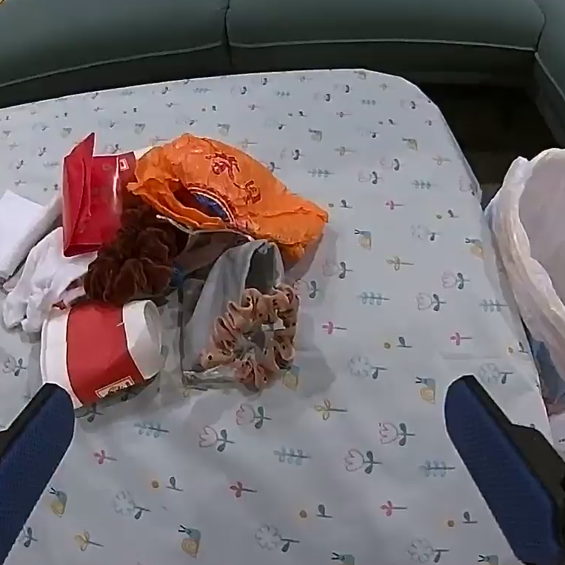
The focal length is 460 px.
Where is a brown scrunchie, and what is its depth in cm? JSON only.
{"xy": [132, 261], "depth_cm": 30.8}
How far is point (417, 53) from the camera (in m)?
0.840
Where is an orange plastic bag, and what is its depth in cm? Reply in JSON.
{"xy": [232, 195], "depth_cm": 34.0}
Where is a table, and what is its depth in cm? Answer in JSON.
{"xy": [255, 509], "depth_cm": 25.3}
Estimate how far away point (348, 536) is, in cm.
23.7
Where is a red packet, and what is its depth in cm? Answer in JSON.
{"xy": [92, 202], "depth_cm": 34.7}
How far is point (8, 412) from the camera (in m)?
0.297
